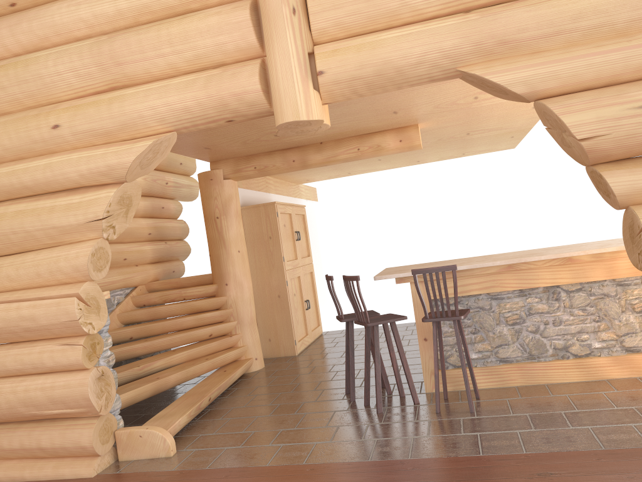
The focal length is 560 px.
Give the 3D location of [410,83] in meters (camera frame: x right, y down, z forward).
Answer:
(0.67, -1.17, 4.16)

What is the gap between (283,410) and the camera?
19.0ft

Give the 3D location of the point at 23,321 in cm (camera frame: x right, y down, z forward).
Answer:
(-254, 69, 474)

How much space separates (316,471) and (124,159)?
9.45 ft

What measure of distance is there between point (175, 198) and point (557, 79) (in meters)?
6.93

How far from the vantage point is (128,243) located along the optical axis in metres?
7.84

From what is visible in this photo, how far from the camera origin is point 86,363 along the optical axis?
186 inches

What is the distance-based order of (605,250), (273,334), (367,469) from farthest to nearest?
(273,334) > (605,250) > (367,469)

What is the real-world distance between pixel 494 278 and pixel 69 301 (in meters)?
3.93

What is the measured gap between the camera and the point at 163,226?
8696mm

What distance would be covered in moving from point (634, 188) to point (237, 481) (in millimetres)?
3507

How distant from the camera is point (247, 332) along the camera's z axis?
793cm

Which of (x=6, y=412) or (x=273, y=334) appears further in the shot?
(x=273, y=334)

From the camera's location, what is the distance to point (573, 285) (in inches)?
212

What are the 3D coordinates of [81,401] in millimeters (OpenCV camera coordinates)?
(-2001, 1340, 4652)

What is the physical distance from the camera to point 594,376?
210 inches

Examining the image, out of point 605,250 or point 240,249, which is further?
point 240,249

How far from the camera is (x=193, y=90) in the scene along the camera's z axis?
173 inches

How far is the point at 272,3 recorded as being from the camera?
4136 mm

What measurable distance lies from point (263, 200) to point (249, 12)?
5.76 meters

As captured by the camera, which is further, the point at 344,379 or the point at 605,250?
the point at 344,379

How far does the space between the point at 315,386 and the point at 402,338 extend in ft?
8.50

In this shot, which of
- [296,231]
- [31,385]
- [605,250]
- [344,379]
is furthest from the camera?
[296,231]
